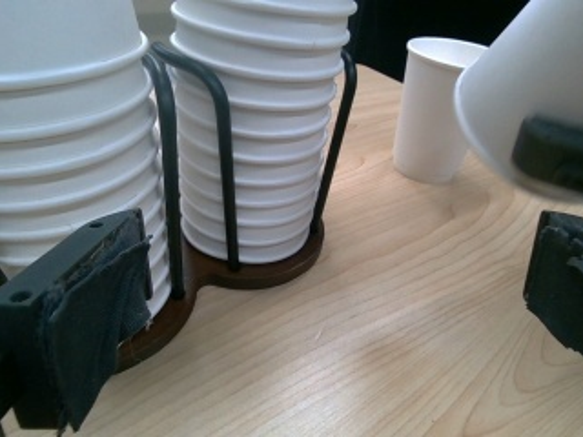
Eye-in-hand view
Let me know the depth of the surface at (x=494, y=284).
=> 264 mm
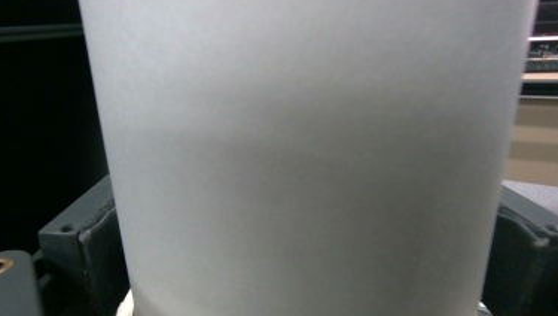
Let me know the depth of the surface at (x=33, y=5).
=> 911 mm
